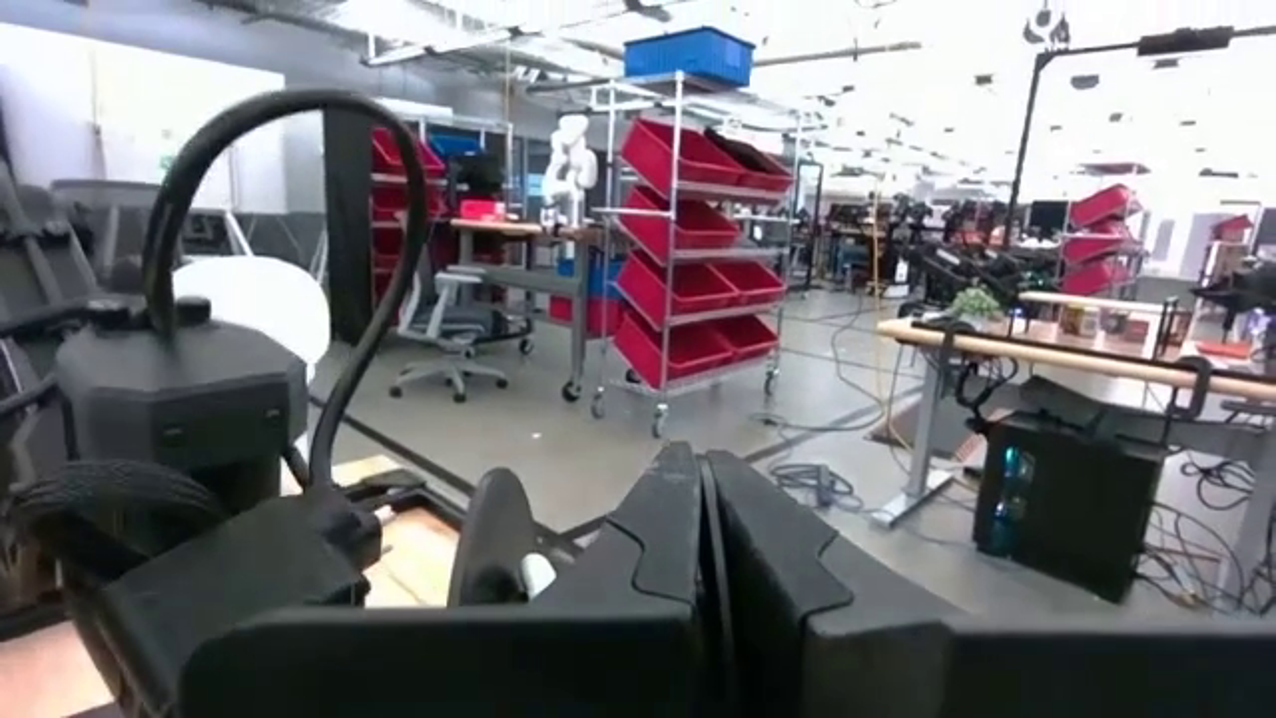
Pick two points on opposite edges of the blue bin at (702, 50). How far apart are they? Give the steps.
Actual size ≈ 61.0 cm
Edge pixels: (624, 48), (749, 60)
Size in the image = √((749 - 624)² + (60 - 48)²) = 126 px
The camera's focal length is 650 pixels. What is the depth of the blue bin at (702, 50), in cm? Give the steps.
Distance from the camera = focal length × actual size / size in the image = 650 × 61.0 / 126 = 314.7 cm
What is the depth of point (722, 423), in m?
3.482
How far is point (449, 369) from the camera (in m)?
3.771
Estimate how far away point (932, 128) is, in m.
5.088
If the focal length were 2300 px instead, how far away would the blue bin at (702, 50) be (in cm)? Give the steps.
Distance from the camera = focal length × actual size / size in the image = 2300 × 61.0 / 126 = 1113.5 cm
